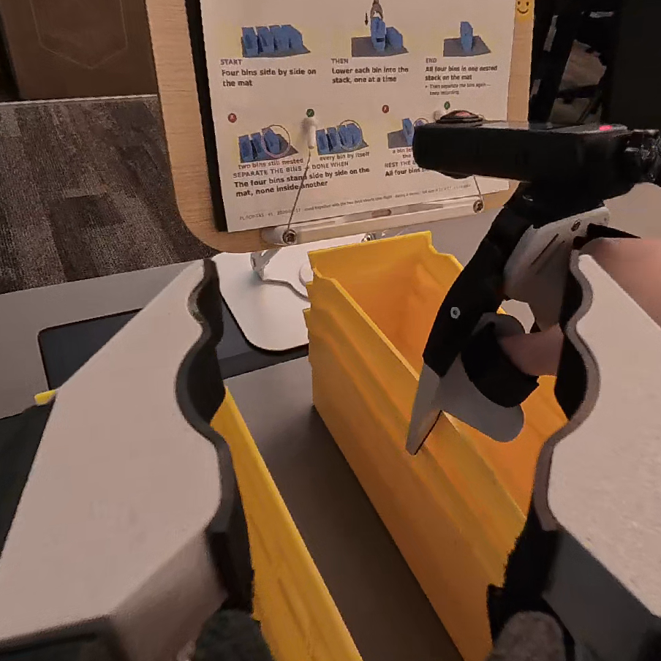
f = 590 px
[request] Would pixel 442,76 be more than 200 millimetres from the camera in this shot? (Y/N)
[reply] Y
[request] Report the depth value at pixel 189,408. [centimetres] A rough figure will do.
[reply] ~9 centimetres
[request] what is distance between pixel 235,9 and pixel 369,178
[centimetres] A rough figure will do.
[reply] ~16 centimetres
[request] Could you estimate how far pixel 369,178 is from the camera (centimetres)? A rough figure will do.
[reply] ~49 centimetres
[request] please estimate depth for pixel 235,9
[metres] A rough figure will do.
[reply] ~0.41 metres
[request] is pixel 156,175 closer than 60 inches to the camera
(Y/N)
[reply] N
